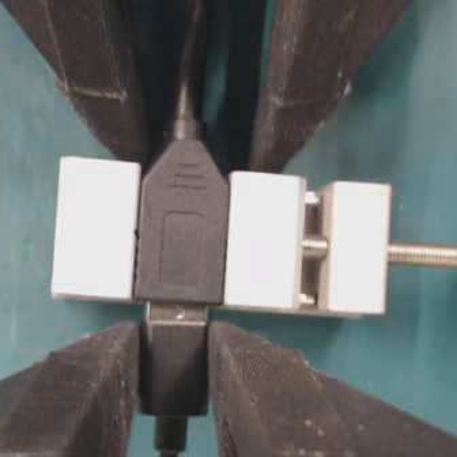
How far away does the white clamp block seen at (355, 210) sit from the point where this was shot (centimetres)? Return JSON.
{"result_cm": 16.2}
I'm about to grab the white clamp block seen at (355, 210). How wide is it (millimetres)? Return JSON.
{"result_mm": 11}
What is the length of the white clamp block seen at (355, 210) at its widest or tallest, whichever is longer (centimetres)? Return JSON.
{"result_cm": 2.4}
